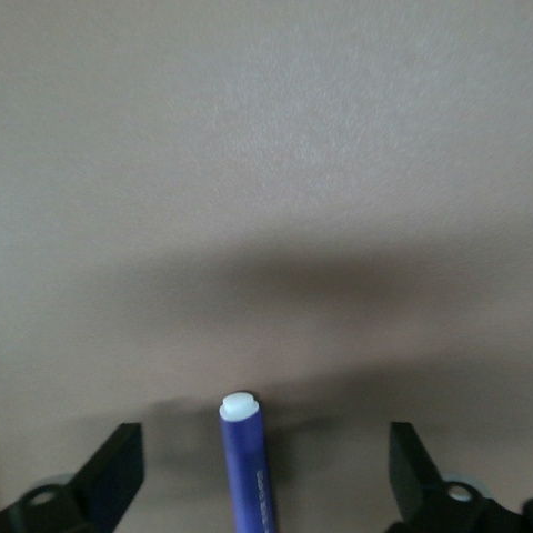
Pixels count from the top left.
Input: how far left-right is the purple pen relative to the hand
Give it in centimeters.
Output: left by 0.6
